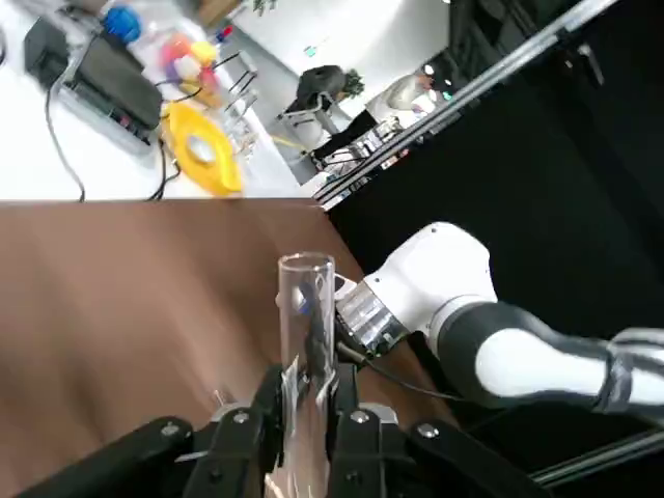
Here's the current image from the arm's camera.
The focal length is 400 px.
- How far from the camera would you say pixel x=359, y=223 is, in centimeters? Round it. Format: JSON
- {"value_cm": 135}
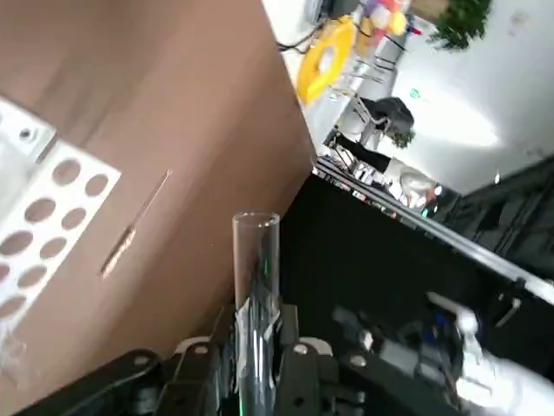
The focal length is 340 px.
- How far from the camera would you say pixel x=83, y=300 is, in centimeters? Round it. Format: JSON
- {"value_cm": 51}
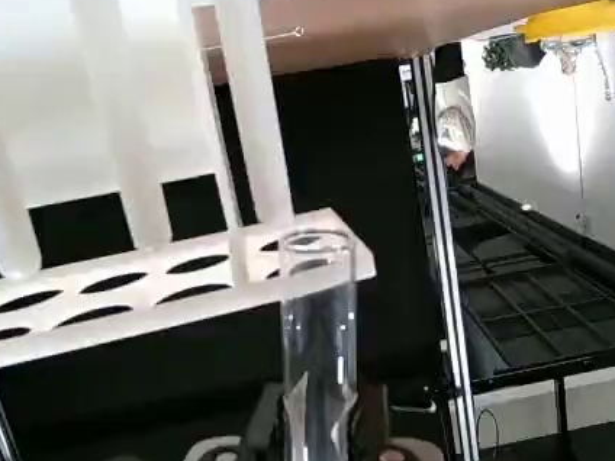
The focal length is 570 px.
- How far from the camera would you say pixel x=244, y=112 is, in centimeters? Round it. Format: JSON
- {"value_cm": 13}
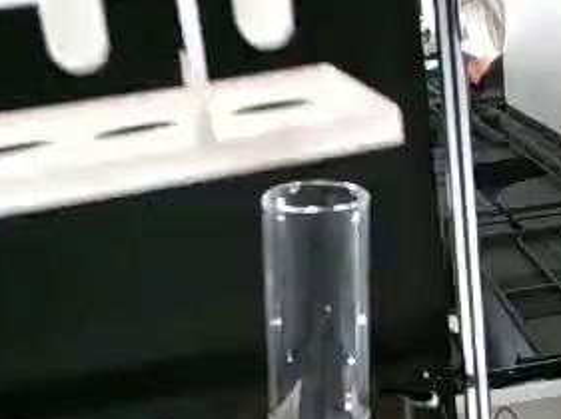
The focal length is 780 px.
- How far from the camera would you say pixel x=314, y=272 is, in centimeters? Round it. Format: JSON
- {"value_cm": 14}
